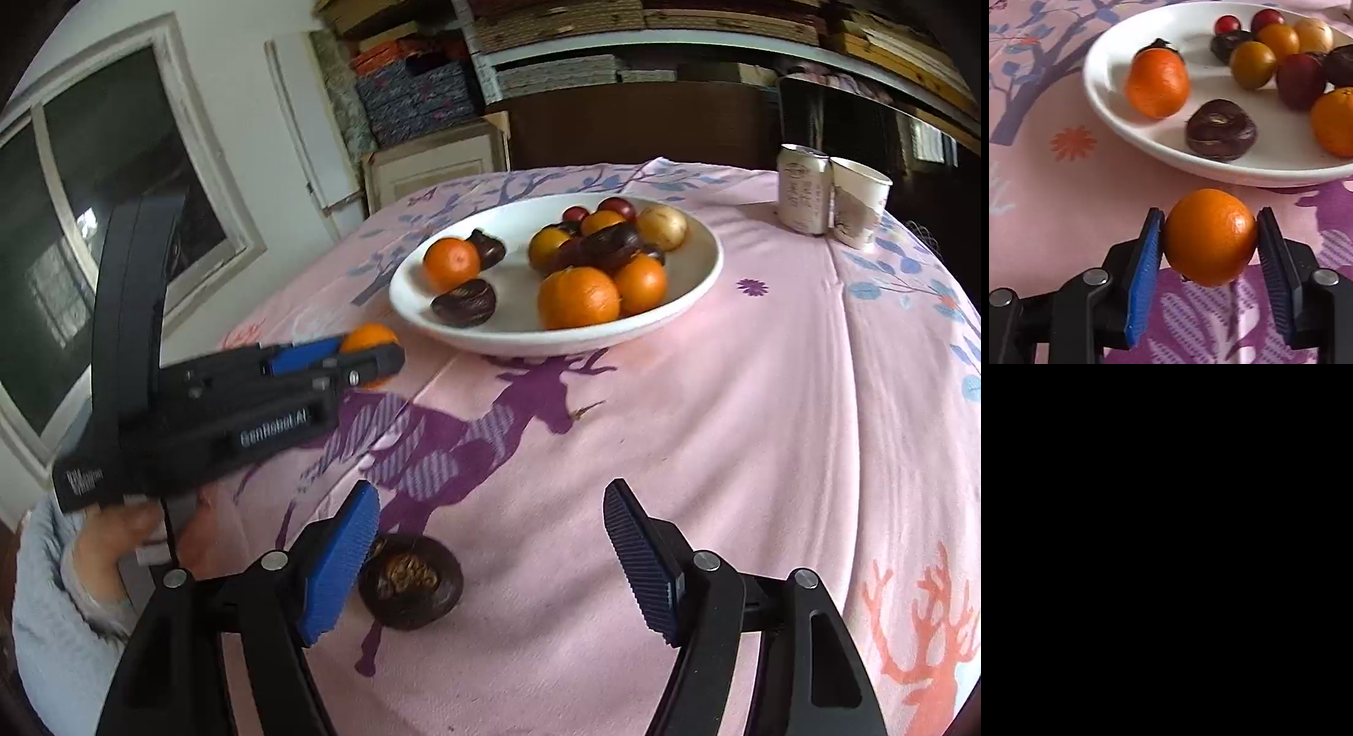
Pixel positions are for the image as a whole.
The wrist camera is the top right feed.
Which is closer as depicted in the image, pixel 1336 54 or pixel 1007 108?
pixel 1336 54

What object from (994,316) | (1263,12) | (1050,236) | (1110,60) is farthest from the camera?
(1263,12)

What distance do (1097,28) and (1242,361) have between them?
0.347 meters

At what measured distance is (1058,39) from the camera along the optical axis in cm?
32.0

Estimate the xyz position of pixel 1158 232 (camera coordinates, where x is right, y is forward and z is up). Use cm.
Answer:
(-0.5, 11.6, -1.9)

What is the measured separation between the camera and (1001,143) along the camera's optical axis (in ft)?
0.707

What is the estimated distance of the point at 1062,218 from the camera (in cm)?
17.7

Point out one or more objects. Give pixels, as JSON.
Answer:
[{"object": "white plate", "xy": [1104, 87]}]

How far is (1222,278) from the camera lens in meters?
0.113

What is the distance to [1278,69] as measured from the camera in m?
0.221

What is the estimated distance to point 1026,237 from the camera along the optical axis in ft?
0.552

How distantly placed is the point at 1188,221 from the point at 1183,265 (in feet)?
0.055

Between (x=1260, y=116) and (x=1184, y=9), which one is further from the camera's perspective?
(x=1184, y=9)

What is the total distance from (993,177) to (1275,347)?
0.642 feet

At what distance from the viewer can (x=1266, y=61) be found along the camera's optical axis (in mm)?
217

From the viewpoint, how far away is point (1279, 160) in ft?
0.624

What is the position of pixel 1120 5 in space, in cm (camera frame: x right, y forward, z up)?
(-7.6, 38.5, 23.6)
